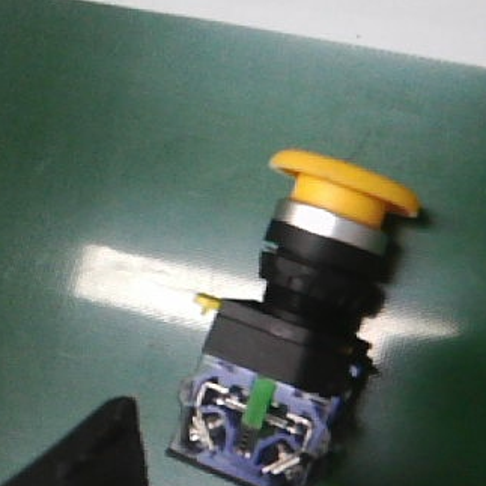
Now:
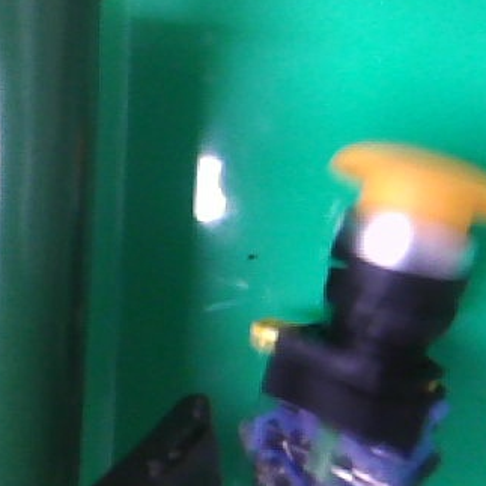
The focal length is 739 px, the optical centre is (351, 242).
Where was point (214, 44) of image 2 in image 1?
out of view
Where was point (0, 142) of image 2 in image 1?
out of view
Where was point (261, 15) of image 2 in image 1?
out of view
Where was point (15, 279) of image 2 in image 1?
out of view
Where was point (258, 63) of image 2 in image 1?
out of view
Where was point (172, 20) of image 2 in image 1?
out of view
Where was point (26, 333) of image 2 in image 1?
out of view
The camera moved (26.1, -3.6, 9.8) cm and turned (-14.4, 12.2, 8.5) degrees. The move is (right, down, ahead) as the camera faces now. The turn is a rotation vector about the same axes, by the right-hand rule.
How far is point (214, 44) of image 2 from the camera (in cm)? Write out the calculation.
In image 1: out of view, so can't triangulate
Estimated depth ≈ 17.2 cm
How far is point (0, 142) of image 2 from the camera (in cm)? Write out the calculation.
In image 1: out of view, so can't triangulate
Estimated depth ≈ 10.7 cm
